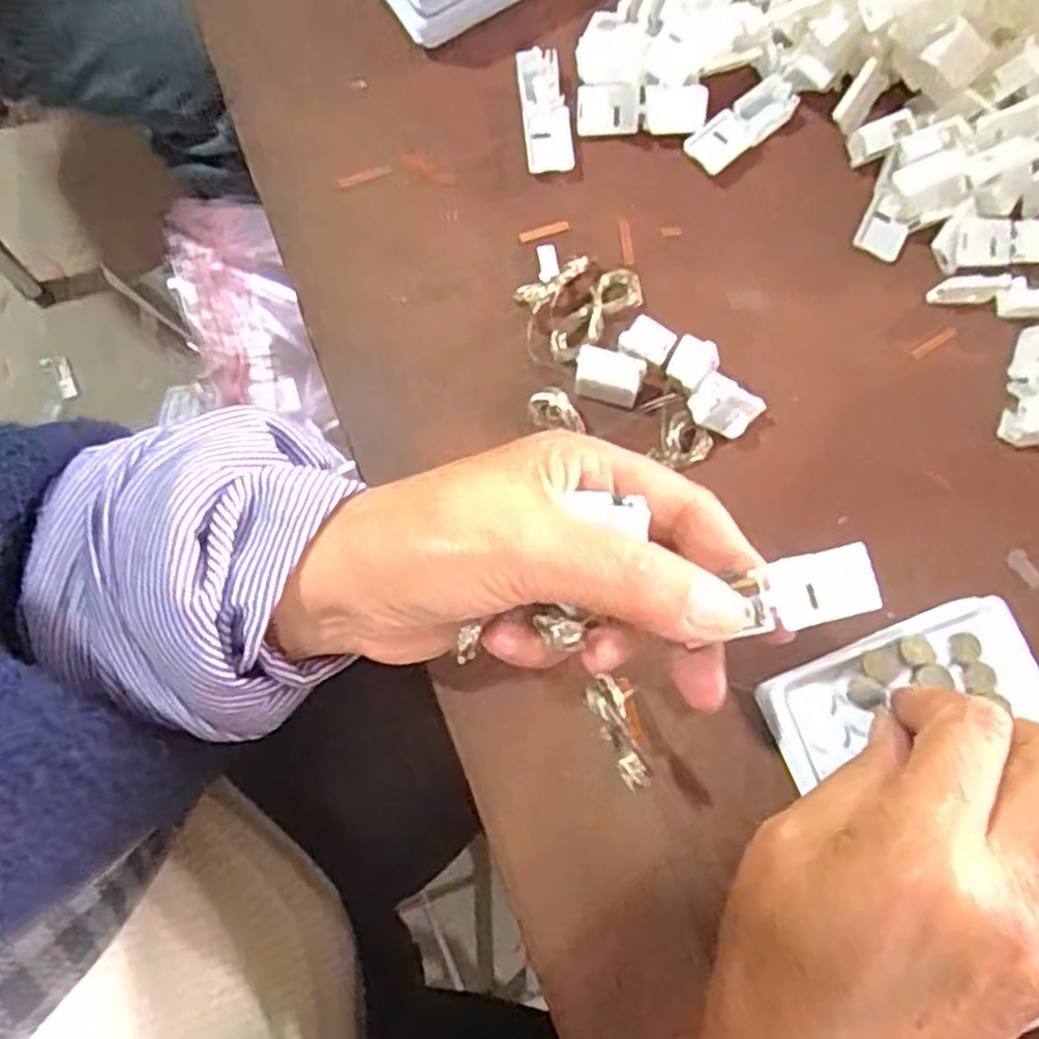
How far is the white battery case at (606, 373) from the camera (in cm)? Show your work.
Edge pixels: (575, 368), (642, 386)
True size: about 2.8 cm
Size in the image = sqrt((642 - 575)^2 + (386 - 368)^2) = 69 px
Focal length: about 820 px
Depth = focal length * true size / size in the image = 820 * 2.8 / 69 = 33.3 cm
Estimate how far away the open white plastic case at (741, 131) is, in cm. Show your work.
Edge pixels: (694, 162), (793, 88)
True size: about 5.5 cm
Size in the image = sqrt((793 - 694)^2 + (162 - 88)^2) = 124 px
Depth = focal length * true size / size in the image = 820 * 5.5 / 124 = 36.4 cm
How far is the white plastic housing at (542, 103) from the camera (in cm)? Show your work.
Edge pixels: (537, 46), (553, 173)
True size: about 5.6 cm
Size in the image = sqrt((553 - 537)^2 + (173 - 46)^2) = 128 px
Depth = focal length * true size / size in the image = 820 * 5.6 / 128 = 35.9 cm
